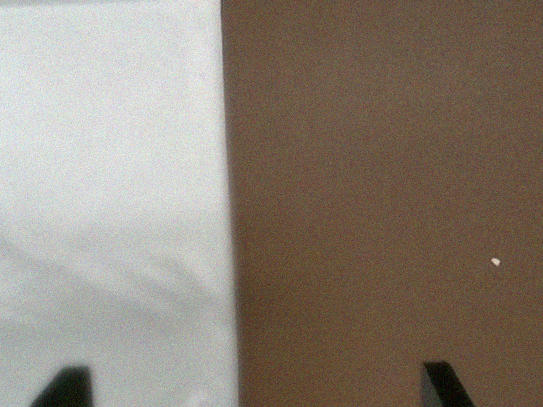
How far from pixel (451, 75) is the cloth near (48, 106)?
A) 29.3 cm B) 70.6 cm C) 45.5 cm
C) 45.5 cm
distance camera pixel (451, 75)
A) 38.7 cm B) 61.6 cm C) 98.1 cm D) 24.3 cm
B) 61.6 cm
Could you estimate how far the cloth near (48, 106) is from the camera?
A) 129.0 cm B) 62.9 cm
B) 62.9 cm
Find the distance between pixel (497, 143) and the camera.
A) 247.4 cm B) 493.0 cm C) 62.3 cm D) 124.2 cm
C) 62.3 cm
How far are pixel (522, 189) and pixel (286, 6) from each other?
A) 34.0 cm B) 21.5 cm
A) 34.0 cm
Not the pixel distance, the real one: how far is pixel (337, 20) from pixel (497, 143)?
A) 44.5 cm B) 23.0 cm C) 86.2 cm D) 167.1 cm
B) 23.0 cm
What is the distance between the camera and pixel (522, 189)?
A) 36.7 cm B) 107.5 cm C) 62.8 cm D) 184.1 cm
C) 62.8 cm
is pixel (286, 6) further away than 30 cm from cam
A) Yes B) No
A) Yes
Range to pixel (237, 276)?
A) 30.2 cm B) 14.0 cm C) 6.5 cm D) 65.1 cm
D) 65.1 cm
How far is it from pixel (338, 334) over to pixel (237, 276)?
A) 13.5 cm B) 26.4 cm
A) 13.5 cm
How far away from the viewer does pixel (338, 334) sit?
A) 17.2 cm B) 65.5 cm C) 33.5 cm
B) 65.5 cm
